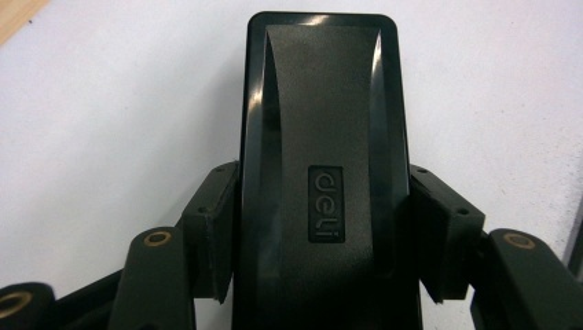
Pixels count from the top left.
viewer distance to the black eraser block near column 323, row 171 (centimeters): 7.8
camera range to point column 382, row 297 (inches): 2.9
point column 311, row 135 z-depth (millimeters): 80
